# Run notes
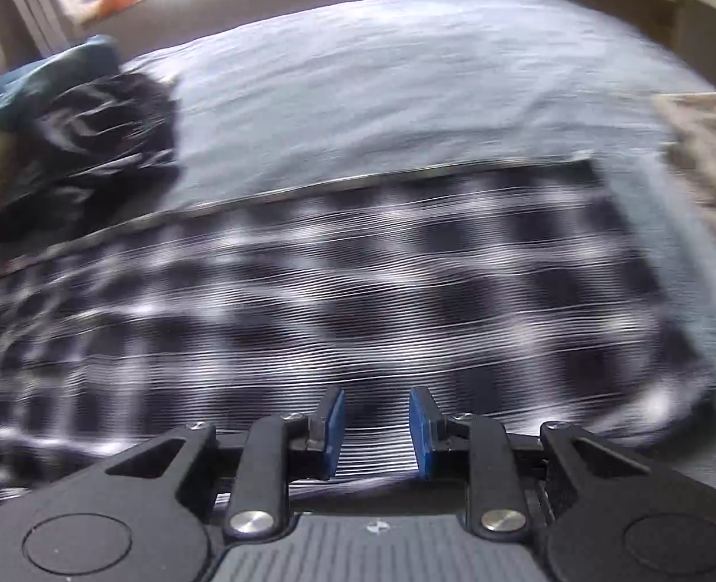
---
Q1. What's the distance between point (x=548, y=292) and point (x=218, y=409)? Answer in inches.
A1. About 8.0 inches.

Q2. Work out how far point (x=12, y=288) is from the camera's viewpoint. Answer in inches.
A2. About 13.9 inches.

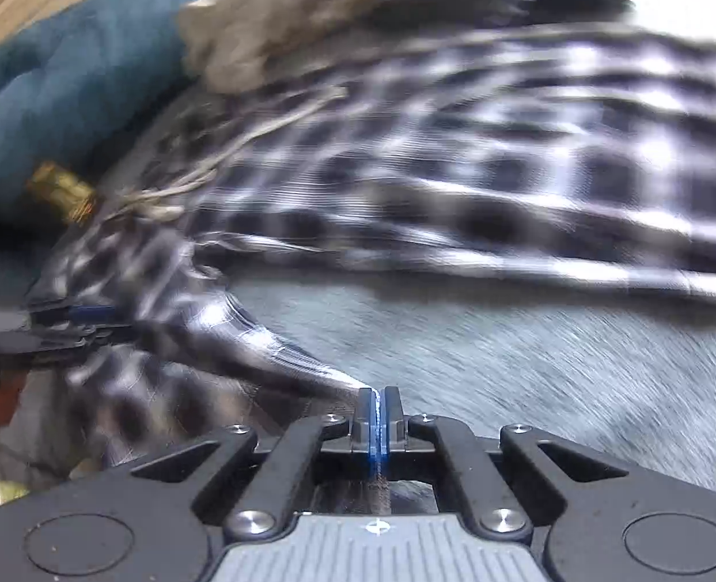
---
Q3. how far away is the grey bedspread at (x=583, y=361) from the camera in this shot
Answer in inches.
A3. About 6.9 inches.

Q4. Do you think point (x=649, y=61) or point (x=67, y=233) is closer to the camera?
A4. Point (x=649, y=61).

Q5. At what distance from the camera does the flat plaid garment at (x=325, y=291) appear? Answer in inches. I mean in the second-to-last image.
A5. About 10.7 inches.

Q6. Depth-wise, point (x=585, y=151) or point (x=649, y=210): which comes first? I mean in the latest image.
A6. Point (x=649, y=210).

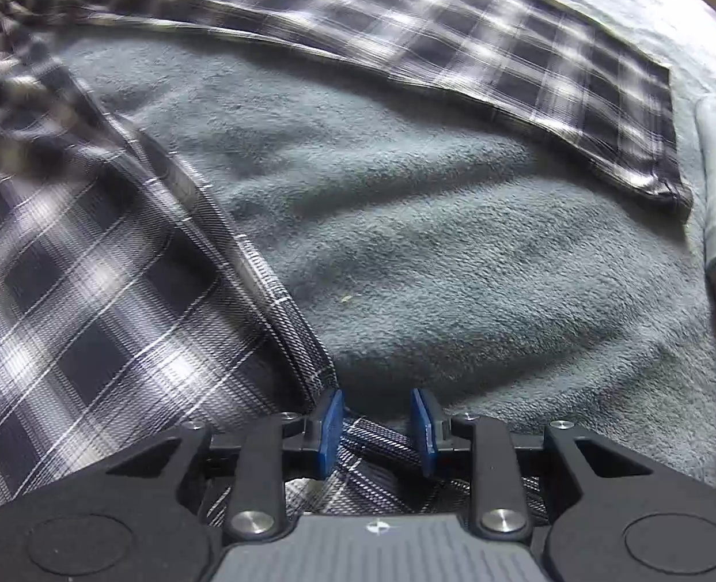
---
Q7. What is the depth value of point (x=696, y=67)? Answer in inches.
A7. About 14.2 inches.

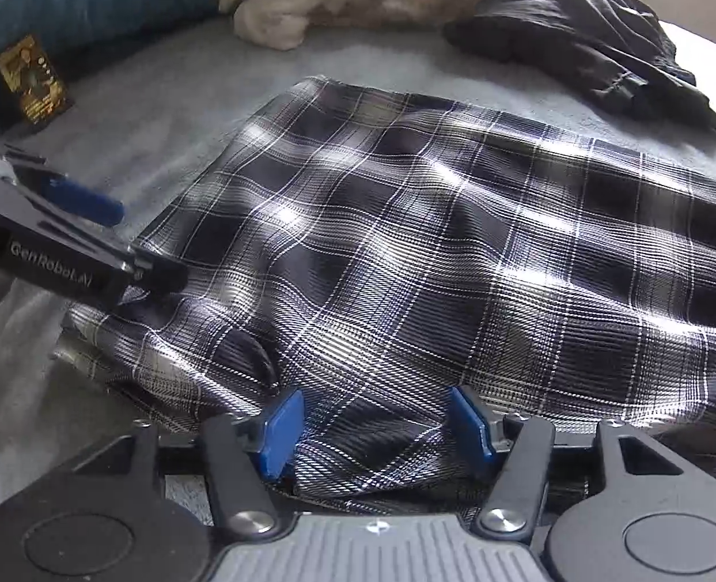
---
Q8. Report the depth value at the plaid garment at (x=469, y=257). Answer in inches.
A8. About 7.3 inches.

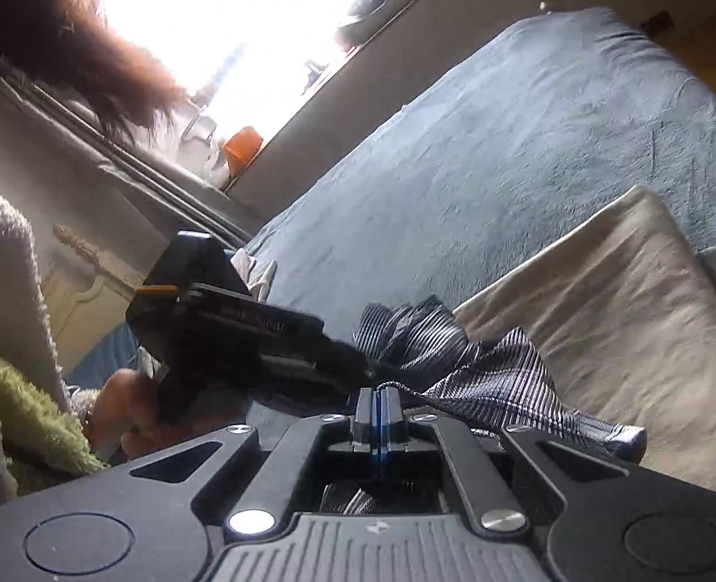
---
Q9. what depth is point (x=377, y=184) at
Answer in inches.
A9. About 31.4 inches.

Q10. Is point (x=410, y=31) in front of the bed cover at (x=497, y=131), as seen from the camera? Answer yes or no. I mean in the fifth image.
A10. No.

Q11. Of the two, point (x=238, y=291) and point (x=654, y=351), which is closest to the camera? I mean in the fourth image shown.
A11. Point (x=654, y=351).

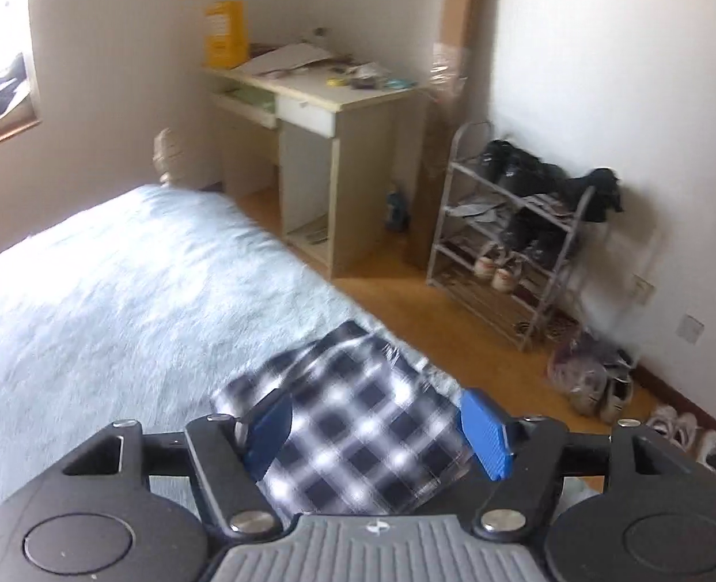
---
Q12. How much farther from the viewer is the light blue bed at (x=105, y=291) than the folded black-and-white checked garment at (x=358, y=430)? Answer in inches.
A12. About 10.6 inches.

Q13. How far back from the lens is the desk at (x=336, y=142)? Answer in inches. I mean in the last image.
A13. About 50.0 inches.

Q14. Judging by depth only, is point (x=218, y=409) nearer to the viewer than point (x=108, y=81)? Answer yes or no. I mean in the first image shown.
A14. Yes.

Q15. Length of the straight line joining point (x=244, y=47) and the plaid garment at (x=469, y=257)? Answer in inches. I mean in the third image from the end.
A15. About 18.1 inches.

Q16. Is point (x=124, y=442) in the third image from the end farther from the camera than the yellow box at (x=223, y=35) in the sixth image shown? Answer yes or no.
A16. No.

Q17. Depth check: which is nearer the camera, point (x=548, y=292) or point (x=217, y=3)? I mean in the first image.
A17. Point (x=548, y=292).

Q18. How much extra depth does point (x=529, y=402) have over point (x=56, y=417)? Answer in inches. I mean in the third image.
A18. About 1.4 inches.

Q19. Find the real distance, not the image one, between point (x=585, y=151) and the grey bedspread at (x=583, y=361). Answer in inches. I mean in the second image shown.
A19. About 5.3 inches.

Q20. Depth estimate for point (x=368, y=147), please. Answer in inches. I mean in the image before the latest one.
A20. About 39.6 inches.

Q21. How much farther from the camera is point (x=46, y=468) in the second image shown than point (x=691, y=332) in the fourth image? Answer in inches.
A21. 7.0 inches.

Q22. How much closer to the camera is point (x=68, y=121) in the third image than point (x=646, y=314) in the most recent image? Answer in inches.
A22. 37.7 inches.

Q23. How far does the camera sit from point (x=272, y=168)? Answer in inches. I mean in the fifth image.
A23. About 79.9 inches.

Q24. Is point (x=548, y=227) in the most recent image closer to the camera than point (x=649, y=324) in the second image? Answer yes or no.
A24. No.

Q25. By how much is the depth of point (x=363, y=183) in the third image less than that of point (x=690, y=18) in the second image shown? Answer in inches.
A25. 1.6 inches.

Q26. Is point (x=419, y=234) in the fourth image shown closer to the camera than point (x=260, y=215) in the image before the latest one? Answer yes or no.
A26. Yes.

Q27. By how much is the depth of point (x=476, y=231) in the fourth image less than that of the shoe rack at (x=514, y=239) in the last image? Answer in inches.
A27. 40.2 inches.

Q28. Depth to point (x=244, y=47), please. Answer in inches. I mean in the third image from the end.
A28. About 18.6 inches.

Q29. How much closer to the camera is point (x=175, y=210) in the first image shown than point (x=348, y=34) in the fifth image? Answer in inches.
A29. 47.9 inches.

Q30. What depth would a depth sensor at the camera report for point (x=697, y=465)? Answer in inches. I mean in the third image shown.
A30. About 6.6 inches.

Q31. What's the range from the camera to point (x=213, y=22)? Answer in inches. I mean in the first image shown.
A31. About 54.8 inches.

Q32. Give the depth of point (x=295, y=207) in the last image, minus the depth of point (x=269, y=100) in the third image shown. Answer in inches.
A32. 56.5 inches.

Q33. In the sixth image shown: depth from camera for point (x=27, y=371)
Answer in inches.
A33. About 23.3 inches.

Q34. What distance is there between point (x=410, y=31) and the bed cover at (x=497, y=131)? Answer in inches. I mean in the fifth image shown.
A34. About 44.5 inches.

